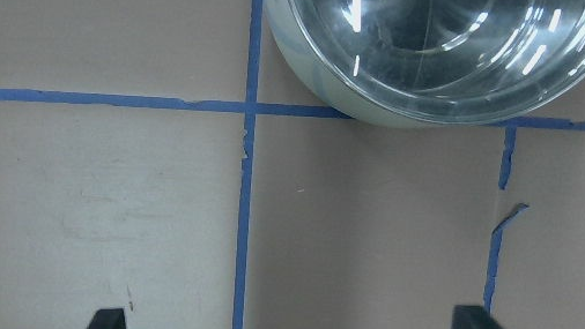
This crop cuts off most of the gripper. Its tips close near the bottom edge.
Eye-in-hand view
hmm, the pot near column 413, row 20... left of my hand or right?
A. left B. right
B

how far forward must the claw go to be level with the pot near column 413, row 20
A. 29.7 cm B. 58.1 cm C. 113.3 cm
A

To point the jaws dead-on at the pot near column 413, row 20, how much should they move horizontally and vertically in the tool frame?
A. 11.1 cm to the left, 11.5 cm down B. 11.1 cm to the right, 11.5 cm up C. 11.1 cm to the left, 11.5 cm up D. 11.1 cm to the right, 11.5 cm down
B

